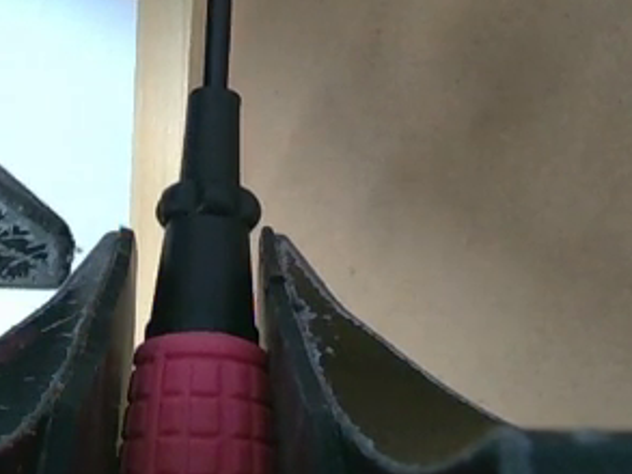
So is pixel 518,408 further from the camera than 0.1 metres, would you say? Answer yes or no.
yes
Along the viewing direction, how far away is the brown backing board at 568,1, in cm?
14.5 centimetres from the camera.
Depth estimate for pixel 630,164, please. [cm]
Approximately 14.9 centimetres.
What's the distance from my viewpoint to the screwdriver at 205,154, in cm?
Roughly 13.5 centimetres.
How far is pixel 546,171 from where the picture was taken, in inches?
It's 6.1 inches away.
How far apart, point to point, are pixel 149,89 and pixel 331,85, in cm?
Around 4.4 centimetres, point to point.
